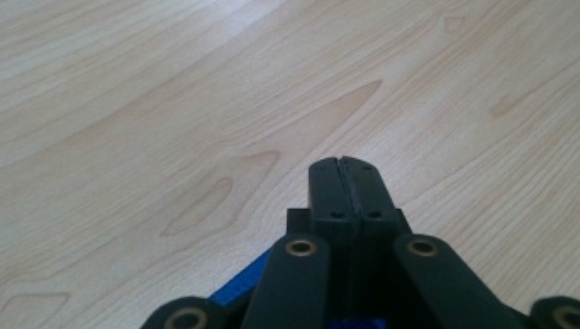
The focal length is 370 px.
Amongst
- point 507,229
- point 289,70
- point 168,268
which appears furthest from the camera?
point 289,70

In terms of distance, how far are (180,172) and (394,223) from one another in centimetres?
10.7

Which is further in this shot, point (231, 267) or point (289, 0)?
point (289, 0)

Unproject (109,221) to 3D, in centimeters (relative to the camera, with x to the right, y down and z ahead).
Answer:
(-7.3, 2.3, 15.0)

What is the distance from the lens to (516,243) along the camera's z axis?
0.161 metres

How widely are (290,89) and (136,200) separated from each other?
0.299 feet

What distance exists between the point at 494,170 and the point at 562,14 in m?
0.148

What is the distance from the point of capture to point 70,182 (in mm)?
156

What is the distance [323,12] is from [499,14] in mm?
118

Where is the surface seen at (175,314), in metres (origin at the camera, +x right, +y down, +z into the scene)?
(-0.019, 0.025, 0.061)

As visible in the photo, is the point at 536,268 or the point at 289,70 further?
the point at 289,70

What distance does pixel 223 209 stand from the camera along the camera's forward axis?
0.157 m

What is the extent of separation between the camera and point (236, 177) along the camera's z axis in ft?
0.538

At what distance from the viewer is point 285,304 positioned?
0.060 meters

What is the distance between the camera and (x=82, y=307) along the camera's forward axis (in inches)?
5.30

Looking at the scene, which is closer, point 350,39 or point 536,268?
point 536,268

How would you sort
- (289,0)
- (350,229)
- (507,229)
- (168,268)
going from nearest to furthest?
(350,229)
(168,268)
(507,229)
(289,0)

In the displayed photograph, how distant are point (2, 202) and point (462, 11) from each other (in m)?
0.266

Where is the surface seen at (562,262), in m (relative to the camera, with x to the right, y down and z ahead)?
(0.122, 0.044, 0.159)

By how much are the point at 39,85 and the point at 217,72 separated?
0.083m

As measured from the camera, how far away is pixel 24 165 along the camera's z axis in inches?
6.23

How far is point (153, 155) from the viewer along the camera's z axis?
0.543 ft

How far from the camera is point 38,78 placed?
179mm
